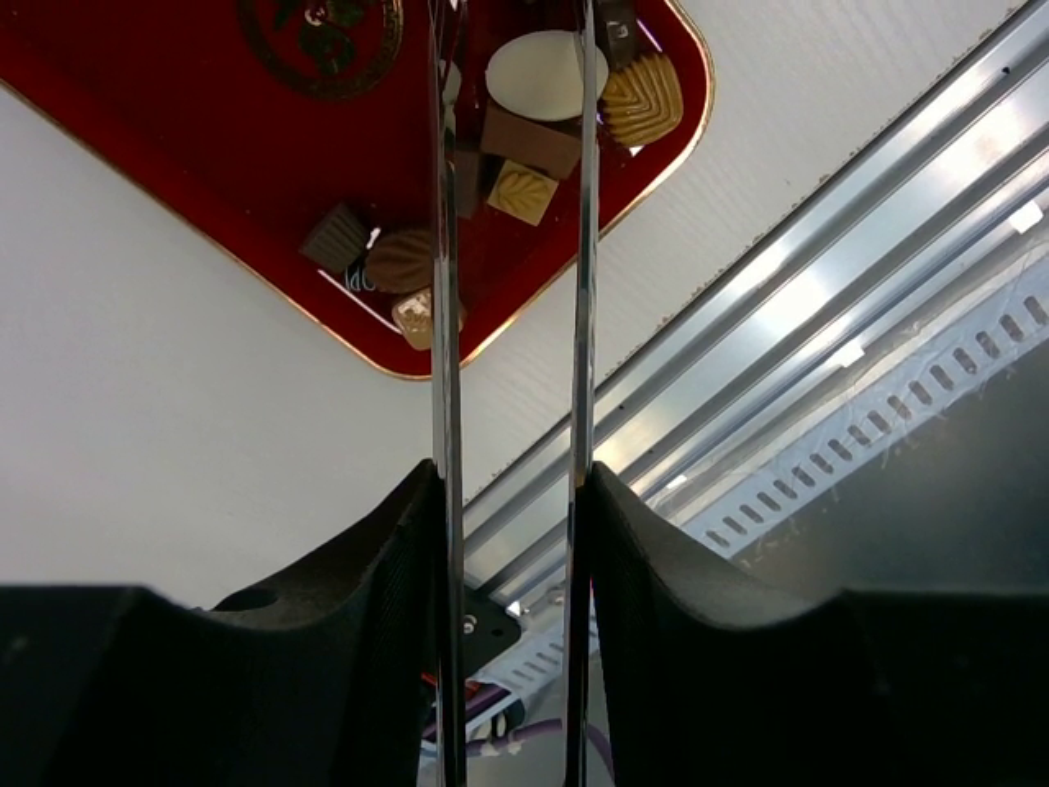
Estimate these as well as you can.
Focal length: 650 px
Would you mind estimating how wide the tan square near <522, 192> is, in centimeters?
2.0 centimeters

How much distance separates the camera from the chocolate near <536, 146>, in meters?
0.220 meters

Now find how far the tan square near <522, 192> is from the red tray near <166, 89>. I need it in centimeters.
13.0 centimeters

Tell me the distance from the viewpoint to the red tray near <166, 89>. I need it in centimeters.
22.3 centimeters

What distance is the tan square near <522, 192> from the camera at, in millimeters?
229 millimeters

